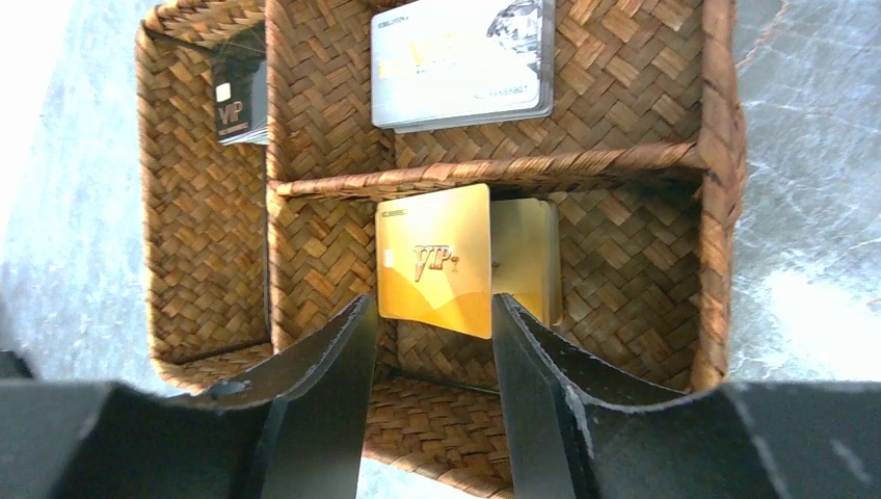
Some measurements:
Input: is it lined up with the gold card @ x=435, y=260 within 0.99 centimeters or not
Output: No
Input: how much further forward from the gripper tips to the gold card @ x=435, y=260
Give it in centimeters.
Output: The gold card @ x=435, y=260: 3.6 centimeters.
